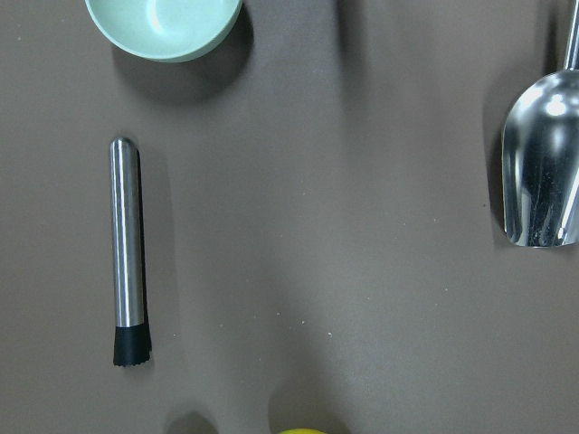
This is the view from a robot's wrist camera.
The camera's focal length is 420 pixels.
What is the depth value of the spot at x=323, y=339?
1) 23.8 cm 2) 63.4 cm 3) 14.6 cm 4) 38.9 cm
-> 4
Along the viewing direction, how far away is the spot at x=222, y=337?
1) 21.0 cm 2) 39.5 cm
-> 2
Quick check: how far is the spot at x=166, y=190 from the spot at x=417, y=101?
1) 12.0 cm 2) 2.8 cm 3) 24.7 cm 4) 5.8 cm
-> 3
